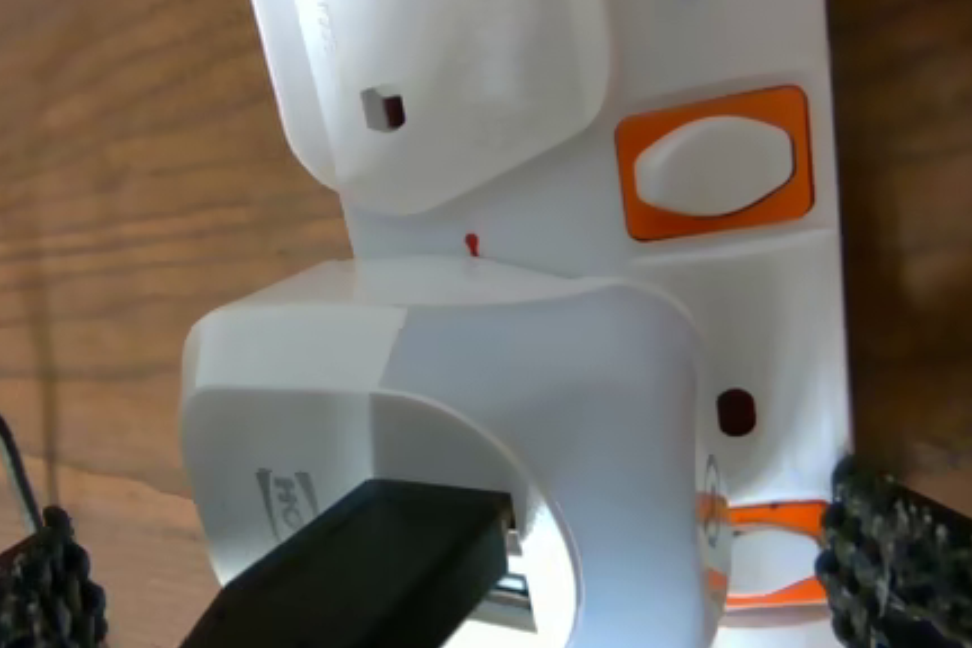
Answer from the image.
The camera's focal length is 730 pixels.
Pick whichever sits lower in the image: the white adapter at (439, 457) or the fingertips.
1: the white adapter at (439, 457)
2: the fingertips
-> 2
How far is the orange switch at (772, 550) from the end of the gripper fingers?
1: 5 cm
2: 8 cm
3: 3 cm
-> 1
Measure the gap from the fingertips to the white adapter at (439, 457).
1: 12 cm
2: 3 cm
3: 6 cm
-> 2
